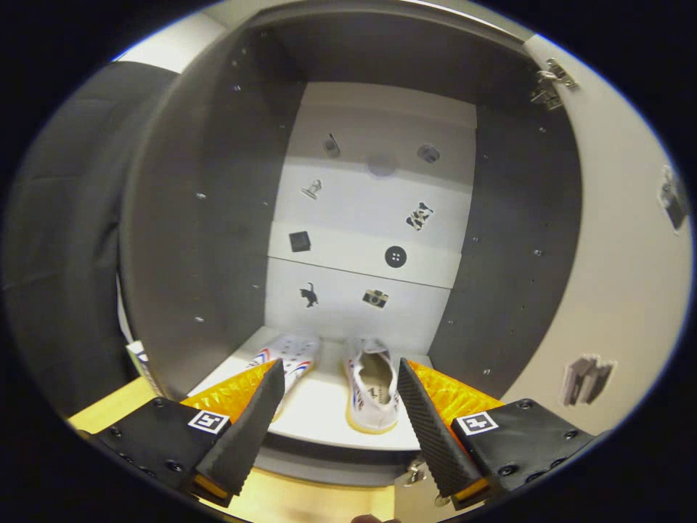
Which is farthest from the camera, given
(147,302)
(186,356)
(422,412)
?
(186,356)

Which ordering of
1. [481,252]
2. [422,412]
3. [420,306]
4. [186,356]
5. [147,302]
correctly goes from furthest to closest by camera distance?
[420,306] → [481,252] → [186,356] → [147,302] → [422,412]

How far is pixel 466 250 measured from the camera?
0.380 m

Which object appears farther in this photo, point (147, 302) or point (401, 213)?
point (401, 213)

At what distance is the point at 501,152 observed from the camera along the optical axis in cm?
26.2

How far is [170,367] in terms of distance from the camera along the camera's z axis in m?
0.183

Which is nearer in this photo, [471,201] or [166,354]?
[166,354]

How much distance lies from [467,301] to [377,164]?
307 millimetres

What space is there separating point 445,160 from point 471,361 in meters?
0.387

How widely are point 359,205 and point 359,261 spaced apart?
0.376 feet

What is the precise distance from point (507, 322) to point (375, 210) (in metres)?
0.295

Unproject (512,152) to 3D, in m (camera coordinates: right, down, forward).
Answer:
(0.217, -0.168, 0.227)

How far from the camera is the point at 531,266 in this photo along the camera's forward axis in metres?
0.186

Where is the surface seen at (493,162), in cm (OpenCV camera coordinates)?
(22.6, -18.1, 29.2)

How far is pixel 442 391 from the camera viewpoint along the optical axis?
0.319 feet

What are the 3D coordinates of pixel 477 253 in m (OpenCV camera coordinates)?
(0.200, -0.017, 0.333)

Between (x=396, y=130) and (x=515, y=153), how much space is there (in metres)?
0.239

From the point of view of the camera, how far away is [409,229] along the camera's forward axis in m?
0.409

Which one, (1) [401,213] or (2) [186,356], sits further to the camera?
(1) [401,213]

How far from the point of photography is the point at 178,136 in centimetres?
14.5

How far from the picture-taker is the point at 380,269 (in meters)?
0.425

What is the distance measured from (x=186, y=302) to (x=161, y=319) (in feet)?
0.144

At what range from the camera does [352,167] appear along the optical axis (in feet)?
1.317
